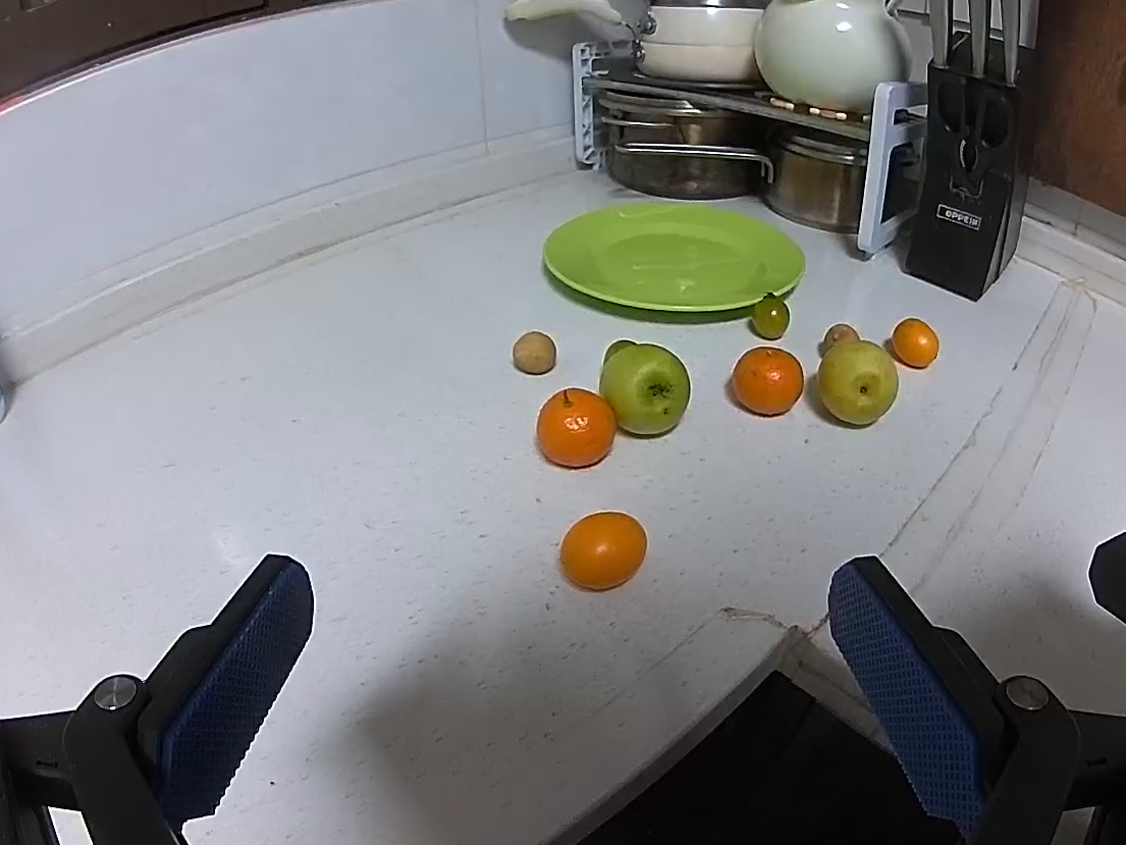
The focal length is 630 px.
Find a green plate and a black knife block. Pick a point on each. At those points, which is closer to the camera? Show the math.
Green plate: pixel (654, 258), depth ≈ 54.3 cm
Black knife block: pixel (976, 148), depth ≈ 41.7 cm
Compare the depths: 41.7 < 54.3
Answer: black knife block
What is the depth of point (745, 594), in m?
0.262
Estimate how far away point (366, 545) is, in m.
0.293
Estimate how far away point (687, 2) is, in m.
0.590
